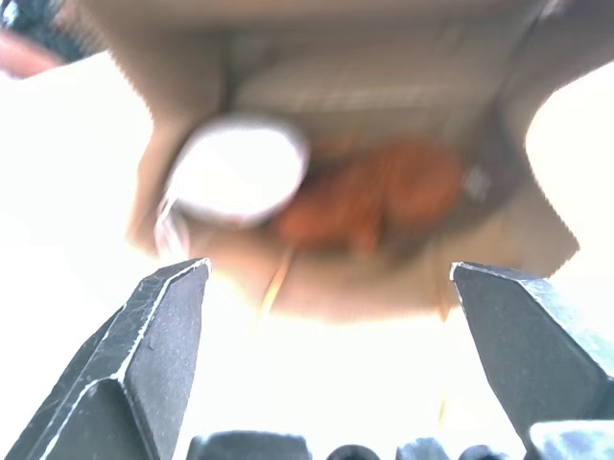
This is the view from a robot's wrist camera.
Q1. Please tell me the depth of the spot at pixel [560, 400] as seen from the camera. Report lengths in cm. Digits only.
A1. 6.3

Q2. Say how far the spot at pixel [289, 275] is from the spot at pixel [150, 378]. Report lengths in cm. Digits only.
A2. 12.6

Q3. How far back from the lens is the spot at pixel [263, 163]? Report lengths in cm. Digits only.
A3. 18.4

